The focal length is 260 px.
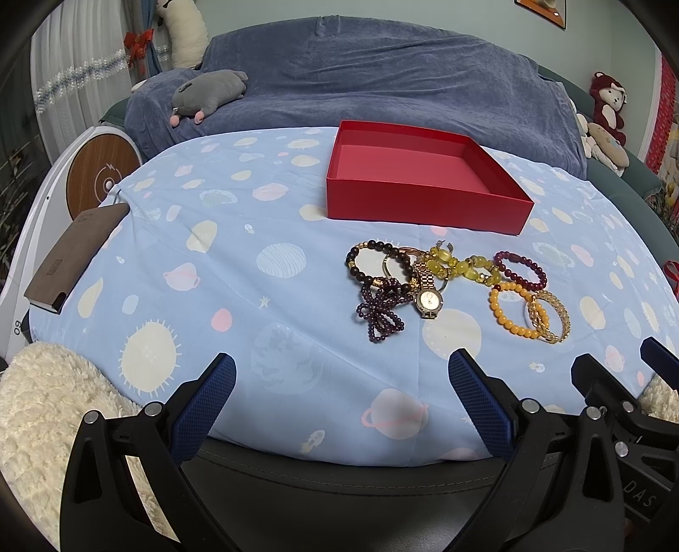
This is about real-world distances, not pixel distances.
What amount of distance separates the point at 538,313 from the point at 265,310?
245 millimetres

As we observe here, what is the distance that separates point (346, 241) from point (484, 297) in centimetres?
14.1

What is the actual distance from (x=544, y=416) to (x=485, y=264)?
20.4 centimetres

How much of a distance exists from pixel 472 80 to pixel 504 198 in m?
1.281

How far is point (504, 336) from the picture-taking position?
180 mm

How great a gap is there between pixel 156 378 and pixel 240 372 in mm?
71

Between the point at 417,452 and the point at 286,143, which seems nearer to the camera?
the point at 417,452

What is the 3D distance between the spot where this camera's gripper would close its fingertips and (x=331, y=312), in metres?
0.067

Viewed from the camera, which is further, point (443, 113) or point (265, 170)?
point (443, 113)

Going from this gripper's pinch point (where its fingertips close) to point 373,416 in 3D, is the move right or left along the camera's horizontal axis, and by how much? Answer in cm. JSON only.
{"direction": "right", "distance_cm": 2.1}

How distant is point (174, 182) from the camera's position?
36.2cm

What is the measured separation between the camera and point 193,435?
6.4 centimetres

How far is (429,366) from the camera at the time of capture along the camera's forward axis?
167mm

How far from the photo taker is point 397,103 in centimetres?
91.5

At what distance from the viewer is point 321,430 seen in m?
0.138

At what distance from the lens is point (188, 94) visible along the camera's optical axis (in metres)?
0.786

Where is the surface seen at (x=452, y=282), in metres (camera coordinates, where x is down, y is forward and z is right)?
(0.006, 0.220, 0.101)

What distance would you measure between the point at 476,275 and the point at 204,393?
230 mm

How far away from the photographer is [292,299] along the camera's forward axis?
0.205 meters

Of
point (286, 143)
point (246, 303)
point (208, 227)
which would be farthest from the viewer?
point (286, 143)

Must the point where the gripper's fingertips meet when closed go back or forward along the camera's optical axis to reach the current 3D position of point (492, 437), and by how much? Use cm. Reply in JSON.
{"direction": "back", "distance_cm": 6.9}

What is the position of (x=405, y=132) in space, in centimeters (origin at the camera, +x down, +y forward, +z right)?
(-25.4, 40.4, 11.7)

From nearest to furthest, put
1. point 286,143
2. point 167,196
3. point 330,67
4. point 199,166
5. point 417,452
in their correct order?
1. point 417,452
2. point 167,196
3. point 199,166
4. point 286,143
5. point 330,67

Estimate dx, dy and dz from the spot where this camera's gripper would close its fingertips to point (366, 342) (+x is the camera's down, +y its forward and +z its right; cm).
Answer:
(1.2, 5.0, 1.9)

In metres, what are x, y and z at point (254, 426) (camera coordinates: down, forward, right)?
(0.094, 0.138, -0.053)

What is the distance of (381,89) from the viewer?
3.331 ft

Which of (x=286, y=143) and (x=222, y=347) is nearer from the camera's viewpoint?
(x=222, y=347)
